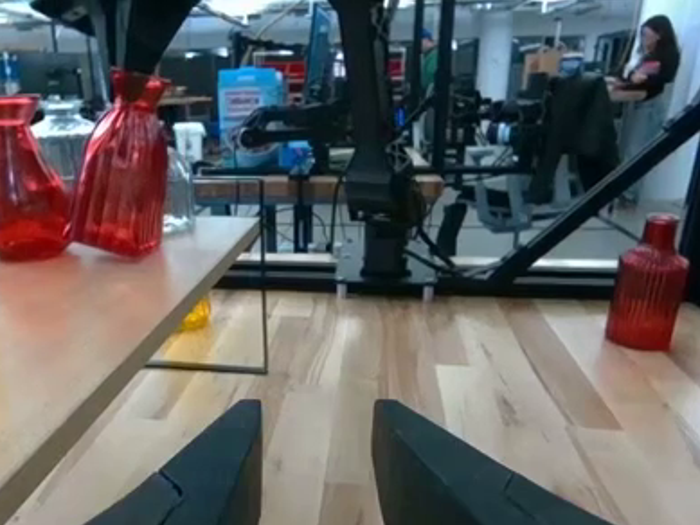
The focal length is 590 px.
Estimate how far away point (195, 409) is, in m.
0.491
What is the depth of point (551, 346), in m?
0.588
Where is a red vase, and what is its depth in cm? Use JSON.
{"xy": [22, 214], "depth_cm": 36.7}
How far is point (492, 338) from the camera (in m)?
0.612
